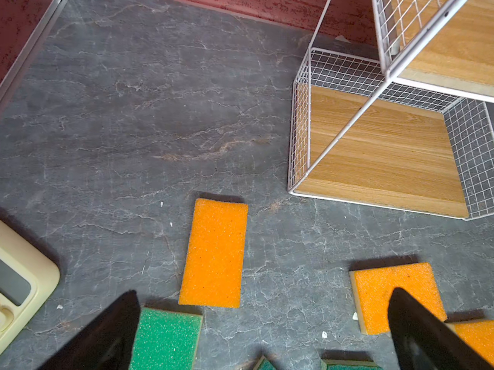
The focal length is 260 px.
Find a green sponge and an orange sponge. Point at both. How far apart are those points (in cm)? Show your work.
Green sponge: at (166, 335), depth ~ 27.3 cm
Orange sponge: at (214, 258), depth ~ 31.1 cm
Offset in the image plane ~ 7.7 cm
Depth offset = 31.1 - 27.3 = 3.8 cm
Distance = sqrt(offset in the image plane**2 + depth offset**2) = sqrt(7.7**2 + 3.8**2) = 8.6 cm
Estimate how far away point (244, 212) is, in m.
0.341
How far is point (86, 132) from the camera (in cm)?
36.2
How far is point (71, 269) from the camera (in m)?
0.297
